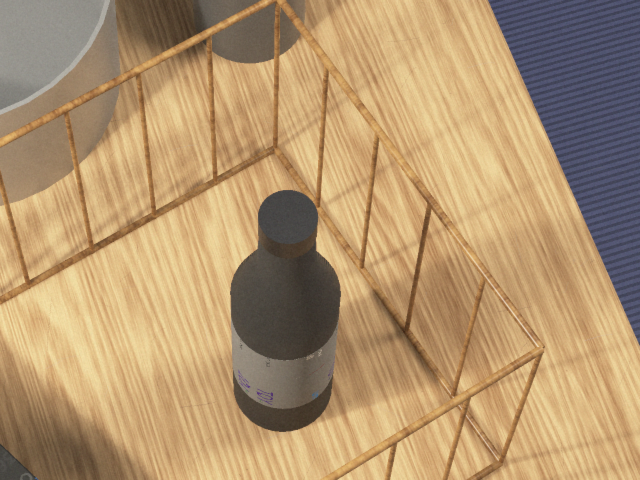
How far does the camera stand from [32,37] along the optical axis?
123.2 centimetres

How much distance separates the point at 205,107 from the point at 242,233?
94 mm

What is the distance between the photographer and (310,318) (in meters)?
0.99

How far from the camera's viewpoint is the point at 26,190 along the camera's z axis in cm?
117.7

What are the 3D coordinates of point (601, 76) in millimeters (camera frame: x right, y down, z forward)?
(343, -199, 2278)

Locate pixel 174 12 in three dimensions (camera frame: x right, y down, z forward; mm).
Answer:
(-97, -152, 1249)

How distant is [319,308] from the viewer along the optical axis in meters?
0.99

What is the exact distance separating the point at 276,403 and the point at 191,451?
0.07 meters

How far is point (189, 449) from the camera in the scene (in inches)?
43.96

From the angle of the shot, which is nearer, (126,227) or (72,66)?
(72,66)

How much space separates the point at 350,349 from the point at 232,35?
0.22m

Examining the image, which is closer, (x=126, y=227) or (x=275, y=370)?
(x=275, y=370)

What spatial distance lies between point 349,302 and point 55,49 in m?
0.26

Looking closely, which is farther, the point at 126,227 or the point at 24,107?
the point at 126,227

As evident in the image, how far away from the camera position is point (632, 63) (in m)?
2.29

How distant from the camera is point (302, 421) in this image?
1114mm

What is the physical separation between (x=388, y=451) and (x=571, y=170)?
3.772 ft

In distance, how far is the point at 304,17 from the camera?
124.2 cm

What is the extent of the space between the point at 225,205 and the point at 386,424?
17.7cm

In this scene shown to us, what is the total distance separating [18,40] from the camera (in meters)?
1.23

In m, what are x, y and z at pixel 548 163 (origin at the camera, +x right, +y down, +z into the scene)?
(0.148, -0.049, 1.208)
